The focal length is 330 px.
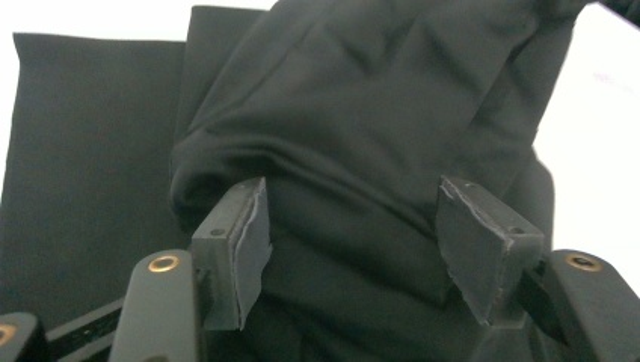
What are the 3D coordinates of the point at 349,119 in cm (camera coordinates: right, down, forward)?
(1.3, -2.7, 14.6)

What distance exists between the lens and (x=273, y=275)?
4.39 inches

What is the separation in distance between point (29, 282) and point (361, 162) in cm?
12.6

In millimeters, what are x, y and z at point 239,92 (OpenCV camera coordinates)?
(-36, -39, 144)

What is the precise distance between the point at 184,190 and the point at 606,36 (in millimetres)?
465

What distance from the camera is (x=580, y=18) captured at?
0.363m

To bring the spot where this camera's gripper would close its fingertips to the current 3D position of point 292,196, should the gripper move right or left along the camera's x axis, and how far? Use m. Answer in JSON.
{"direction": "left", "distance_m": 0.020}

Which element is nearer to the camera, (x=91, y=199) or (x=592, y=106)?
(x=91, y=199)

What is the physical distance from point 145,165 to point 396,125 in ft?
0.383

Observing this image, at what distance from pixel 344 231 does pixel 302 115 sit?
0.049m

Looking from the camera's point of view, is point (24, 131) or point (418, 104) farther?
point (418, 104)

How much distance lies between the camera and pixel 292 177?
12.7 centimetres

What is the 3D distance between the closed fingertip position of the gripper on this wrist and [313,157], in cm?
2.7

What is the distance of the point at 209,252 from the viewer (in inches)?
2.73

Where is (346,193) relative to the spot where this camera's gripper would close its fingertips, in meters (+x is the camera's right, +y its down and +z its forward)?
(0.001, -0.002, 0.016)

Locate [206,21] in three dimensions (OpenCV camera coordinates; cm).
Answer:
(-6.4, -8.9, 18.1)

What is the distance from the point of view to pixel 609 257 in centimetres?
19.0

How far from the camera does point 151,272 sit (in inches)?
2.50

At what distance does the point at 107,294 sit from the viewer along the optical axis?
4.38 inches

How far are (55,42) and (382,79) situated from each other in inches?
6.36

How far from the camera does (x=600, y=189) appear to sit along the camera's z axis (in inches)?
8.62

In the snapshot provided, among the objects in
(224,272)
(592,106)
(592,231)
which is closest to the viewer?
(224,272)

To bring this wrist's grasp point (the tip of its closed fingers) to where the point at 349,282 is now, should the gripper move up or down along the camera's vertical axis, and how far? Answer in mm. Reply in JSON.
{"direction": "down", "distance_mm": 28}

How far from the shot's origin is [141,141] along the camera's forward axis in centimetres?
14.4

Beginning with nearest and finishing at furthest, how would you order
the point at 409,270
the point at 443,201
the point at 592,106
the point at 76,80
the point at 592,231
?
1. the point at 443,201
2. the point at 409,270
3. the point at 76,80
4. the point at 592,231
5. the point at 592,106

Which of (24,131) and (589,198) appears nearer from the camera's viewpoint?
(24,131)
